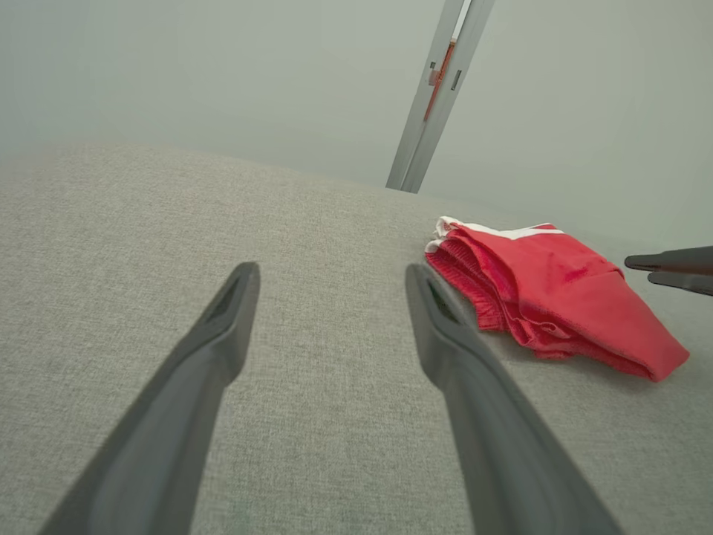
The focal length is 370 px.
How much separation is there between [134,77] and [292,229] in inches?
22.82

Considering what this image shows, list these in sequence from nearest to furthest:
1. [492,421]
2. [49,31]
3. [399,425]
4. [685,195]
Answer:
[492,421] < [399,425] < [49,31] < [685,195]

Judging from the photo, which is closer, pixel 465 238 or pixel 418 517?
pixel 418 517

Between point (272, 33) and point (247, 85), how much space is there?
10.0 centimetres

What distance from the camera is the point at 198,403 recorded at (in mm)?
66

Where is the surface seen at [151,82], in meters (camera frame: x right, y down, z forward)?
(-0.389, -0.356, 0.639)

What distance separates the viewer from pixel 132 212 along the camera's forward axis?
0.941ft

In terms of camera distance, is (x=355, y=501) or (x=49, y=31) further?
(x=49, y=31)

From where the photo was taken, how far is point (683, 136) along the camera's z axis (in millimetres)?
775

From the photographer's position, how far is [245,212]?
326mm

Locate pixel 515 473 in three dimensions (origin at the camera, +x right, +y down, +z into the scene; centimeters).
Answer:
(2.4, 3.1, 5.8)

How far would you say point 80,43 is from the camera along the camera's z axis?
1.931ft

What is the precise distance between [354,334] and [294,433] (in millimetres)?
77

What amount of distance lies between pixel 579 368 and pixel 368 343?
160 mm

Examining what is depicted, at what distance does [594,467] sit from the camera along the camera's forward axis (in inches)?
8.69

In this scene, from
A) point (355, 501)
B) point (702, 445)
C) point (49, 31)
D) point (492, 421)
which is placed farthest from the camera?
point (49, 31)

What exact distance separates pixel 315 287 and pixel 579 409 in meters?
0.194

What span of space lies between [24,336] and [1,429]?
2.13 inches

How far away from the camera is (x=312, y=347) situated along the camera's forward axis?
228mm

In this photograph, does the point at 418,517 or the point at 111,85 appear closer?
the point at 418,517

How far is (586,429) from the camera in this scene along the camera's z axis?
0.238m

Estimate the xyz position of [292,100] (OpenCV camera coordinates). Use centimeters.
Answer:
(-12.3, -32.4, 68.0)

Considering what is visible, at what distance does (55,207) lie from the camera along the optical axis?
271 millimetres
